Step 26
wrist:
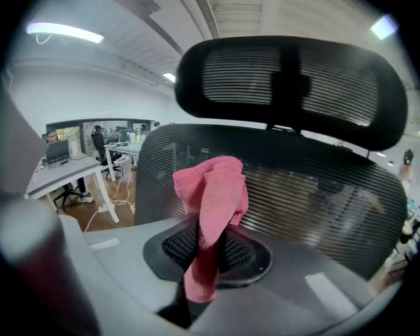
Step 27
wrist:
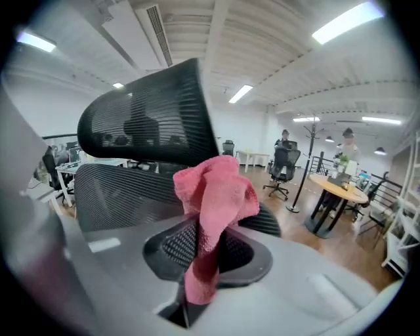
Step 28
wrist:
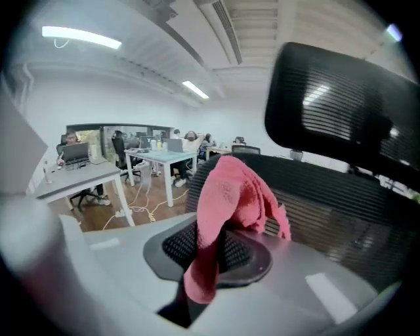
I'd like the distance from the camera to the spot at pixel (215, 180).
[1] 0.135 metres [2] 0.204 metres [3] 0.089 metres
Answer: 3
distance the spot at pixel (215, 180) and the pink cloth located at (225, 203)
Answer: 0.022 metres.
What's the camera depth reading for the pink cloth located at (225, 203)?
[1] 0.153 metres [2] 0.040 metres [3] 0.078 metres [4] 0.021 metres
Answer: 3
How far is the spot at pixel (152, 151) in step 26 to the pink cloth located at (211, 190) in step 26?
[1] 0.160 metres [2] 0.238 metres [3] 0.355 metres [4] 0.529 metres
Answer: 1
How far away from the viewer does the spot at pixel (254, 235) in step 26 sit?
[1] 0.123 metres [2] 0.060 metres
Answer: 2
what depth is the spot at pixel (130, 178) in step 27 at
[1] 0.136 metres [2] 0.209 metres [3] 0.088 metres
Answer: 1
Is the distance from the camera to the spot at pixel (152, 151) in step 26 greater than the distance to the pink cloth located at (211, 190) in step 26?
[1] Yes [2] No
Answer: 1
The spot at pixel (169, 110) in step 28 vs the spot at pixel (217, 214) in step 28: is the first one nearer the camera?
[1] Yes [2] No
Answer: 2
